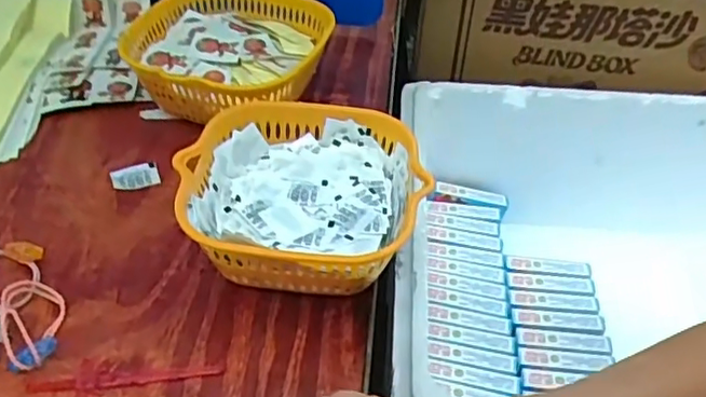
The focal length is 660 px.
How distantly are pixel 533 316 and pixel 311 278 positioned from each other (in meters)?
0.371

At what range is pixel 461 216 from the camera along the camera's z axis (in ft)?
2.509

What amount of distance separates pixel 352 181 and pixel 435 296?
0.286 meters

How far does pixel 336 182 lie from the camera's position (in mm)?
427

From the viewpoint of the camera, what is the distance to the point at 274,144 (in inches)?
17.89

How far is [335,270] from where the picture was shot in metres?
0.360

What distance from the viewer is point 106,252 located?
0.422 m

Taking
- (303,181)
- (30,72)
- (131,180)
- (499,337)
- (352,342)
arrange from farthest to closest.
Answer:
(499,337) → (30,72) → (131,180) → (303,181) → (352,342)

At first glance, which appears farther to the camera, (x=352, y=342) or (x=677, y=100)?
(x=677, y=100)

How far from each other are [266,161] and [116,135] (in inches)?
5.80

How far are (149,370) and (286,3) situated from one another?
13.03 inches

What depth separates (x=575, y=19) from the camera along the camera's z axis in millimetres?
705

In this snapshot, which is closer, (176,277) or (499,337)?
(176,277)

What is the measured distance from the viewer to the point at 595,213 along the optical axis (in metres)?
0.816

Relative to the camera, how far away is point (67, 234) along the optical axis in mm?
431

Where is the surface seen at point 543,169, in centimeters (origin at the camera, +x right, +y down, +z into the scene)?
(22.4, -3.4, 77.9)

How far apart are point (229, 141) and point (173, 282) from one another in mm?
96

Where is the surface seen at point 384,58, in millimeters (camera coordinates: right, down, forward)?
(30, -131, 620)

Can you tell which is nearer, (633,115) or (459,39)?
(633,115)

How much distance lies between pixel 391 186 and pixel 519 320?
12.16 inches

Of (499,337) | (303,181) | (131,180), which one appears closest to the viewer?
(303,181)

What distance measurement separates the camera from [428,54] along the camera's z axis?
1.035m

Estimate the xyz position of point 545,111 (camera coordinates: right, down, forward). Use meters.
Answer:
(0.209, -0.094, 0.720)
